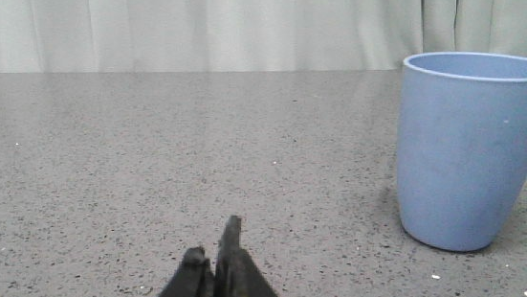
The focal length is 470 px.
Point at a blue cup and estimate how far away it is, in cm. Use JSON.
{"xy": [461, 148], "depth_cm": 24.6}
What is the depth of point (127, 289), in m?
0.25
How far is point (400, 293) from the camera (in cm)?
24.6
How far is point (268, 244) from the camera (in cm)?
28.9
